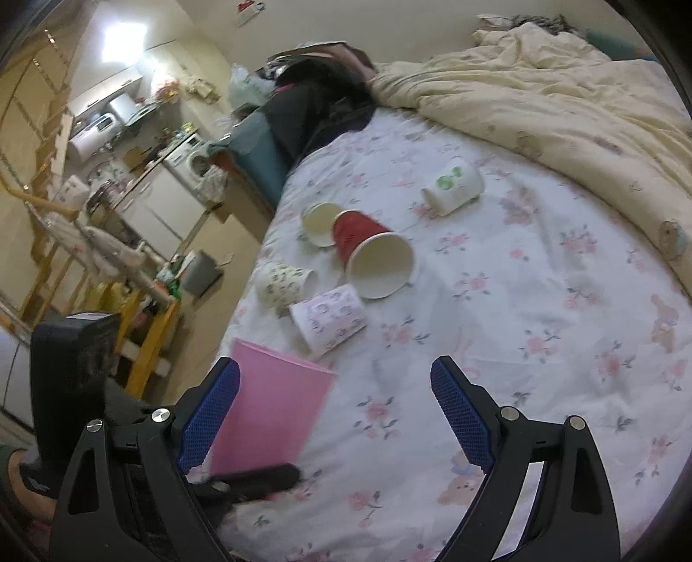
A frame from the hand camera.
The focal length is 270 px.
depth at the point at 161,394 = 123.2cm
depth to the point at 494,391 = 20.4cm
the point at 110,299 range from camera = 133.3cm
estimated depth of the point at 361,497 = 19.4cm
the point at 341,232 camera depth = 34.5cm
